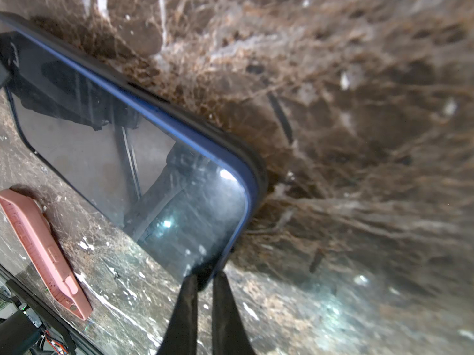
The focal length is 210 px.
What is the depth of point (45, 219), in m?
0.199
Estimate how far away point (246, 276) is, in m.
0.099
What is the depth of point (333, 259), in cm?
7.5
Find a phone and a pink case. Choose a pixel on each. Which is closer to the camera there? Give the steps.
Phone: at (143, 167), depth ≈ 8.8 cm
Pink case: at (30, 225), depth ≈ 18.7 cm
Comparison: 8.8 < 18.7
Answer: phone
